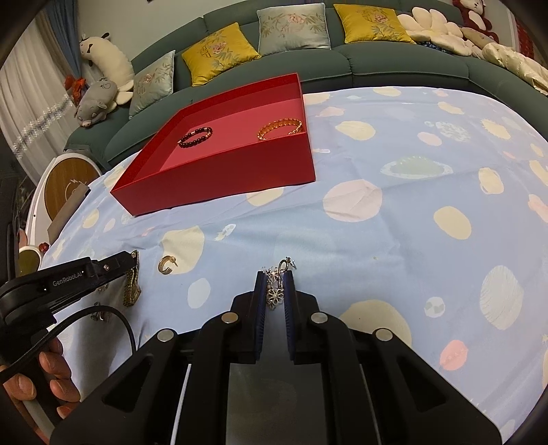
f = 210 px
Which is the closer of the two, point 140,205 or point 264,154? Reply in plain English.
The nearer one is point 264,154.

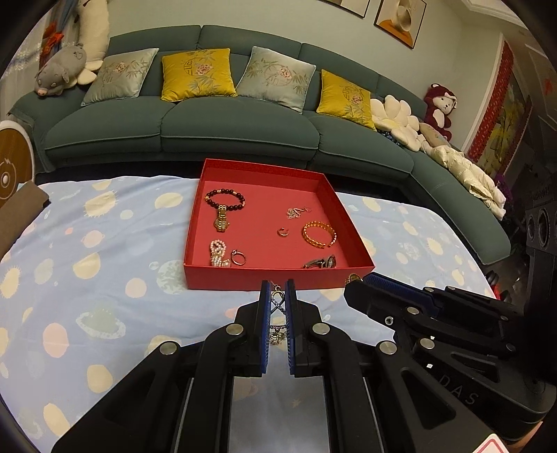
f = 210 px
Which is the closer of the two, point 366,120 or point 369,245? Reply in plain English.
The nearer one is point 369,245.

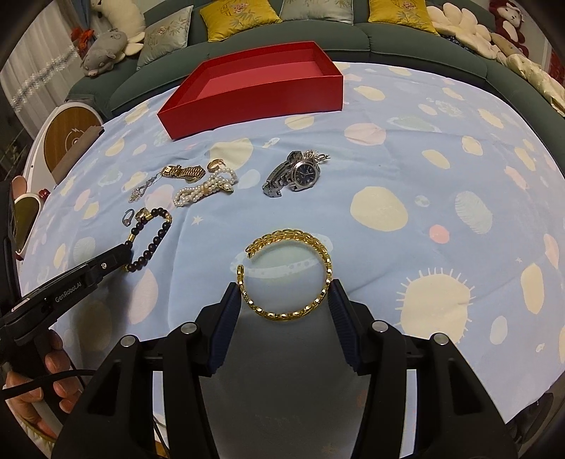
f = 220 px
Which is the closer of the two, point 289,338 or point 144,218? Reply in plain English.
The nearer one is point 289,338.

